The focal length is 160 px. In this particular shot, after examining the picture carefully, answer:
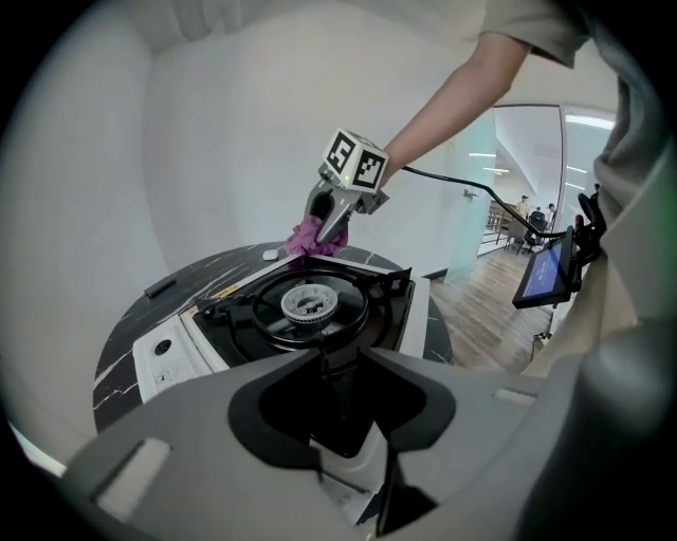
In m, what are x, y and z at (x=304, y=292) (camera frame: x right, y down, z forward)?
(-0.046, 0.029, 0.209)

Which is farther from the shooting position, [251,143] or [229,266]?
[251,143]

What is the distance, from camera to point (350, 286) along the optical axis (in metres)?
0.214

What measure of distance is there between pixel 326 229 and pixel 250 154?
2.619 feet

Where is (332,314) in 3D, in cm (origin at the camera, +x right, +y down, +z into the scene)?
(-0.7, 4.9, 17.2)

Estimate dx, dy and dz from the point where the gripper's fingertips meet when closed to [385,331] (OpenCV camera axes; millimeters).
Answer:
(36, 5, 34)

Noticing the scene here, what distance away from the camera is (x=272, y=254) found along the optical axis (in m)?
0.513

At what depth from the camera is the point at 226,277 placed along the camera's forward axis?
0.404 metres

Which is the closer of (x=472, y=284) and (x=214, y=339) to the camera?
(x=214, y=339)

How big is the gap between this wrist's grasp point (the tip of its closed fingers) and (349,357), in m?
0.028

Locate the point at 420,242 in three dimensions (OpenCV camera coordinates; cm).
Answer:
(77.6, -26.6, 141.6)

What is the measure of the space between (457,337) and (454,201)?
4.333 ft

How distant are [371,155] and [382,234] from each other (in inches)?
42.53

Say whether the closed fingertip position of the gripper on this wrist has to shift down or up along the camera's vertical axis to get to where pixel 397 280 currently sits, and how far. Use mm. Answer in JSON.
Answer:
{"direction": "up", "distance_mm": 39}

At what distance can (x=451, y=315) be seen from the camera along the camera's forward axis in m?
1.271

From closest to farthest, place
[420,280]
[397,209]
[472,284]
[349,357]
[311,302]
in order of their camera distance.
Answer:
[349,357] → [311,302] → [420,280] → [397,209] → [472,284]

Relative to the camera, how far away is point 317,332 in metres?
0.163

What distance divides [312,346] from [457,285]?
2129 mm

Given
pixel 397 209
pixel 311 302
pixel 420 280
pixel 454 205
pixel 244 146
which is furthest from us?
pixel 454 205

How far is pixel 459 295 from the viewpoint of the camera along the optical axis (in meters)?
1.519

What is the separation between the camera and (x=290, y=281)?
0.225m

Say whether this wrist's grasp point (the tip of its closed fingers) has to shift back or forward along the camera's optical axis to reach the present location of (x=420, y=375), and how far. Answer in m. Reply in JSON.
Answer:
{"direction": "back", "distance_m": 0.046}

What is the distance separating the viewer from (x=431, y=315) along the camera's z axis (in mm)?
269

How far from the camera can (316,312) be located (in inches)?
6.79

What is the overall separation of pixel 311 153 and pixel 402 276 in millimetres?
921

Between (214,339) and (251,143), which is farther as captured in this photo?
(251,143)

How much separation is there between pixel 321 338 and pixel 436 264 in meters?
1.877
